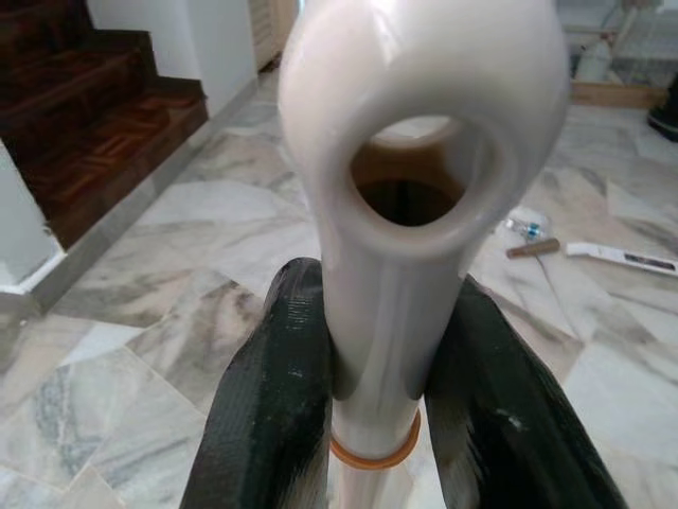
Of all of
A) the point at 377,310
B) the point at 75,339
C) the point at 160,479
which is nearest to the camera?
the point at 377,310

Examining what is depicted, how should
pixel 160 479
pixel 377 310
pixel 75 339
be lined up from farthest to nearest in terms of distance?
pixel 75 339
pixel 160 479
pixel 377 310

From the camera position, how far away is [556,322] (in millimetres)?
1068

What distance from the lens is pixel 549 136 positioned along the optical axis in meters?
0.081

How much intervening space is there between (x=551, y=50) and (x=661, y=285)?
4.553ft

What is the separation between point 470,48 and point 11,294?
4.274ft

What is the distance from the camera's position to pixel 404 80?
6.8 cm

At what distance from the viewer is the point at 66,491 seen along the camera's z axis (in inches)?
31.20

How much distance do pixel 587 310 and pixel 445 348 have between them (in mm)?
1199

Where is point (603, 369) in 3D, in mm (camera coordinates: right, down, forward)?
(576, 261, 964)

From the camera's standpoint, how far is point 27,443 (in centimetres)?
85.4

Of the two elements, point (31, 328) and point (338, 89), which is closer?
point (338, 89)

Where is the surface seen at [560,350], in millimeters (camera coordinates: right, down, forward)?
(502, 227, 1004)

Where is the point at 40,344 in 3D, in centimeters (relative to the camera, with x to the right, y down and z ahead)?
(-72.6, 21.9, 103.0)

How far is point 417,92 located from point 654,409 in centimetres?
109.3

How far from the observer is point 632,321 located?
107.6cm

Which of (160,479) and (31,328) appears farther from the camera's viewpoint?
(31,328)

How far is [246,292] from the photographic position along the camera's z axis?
1159 millimetres

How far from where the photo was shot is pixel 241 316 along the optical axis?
1.097 m

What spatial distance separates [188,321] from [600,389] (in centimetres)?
95.9

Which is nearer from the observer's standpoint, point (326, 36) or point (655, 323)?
point (326, 36)

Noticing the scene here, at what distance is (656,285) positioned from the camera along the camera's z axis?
1178 mm
